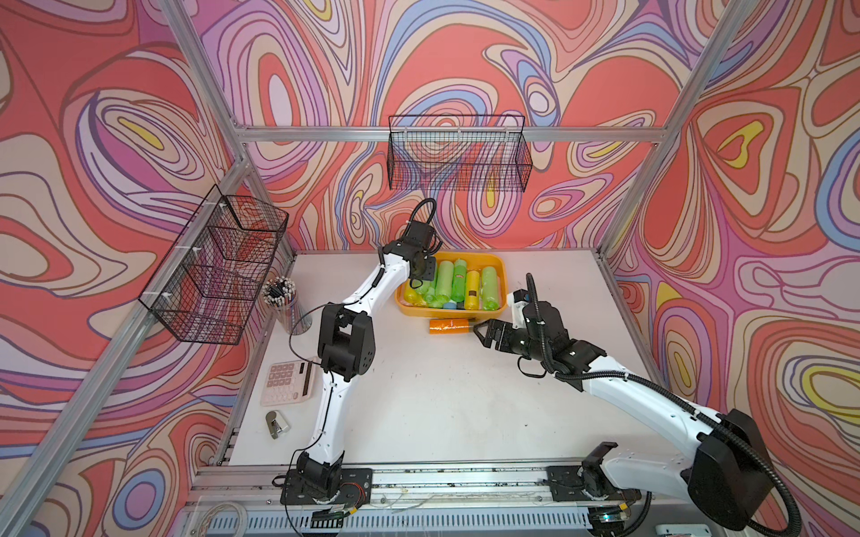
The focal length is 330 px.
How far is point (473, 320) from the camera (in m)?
0.993
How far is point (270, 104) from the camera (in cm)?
86.2
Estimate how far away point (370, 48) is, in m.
0.779
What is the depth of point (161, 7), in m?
0.678
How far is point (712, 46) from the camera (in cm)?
75.3
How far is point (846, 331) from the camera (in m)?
0.527
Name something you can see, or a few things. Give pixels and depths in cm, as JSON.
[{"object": "green yellow trash bag roll", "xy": [472, 298], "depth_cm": 99.0}, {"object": "aluminium base rail", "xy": [423, 488], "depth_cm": 75.1}, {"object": "cup of pens", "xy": [280, 292], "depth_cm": 91.3}]
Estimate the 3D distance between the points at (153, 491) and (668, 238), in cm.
135.2
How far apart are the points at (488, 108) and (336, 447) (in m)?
0.897
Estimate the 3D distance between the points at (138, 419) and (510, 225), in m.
1.111
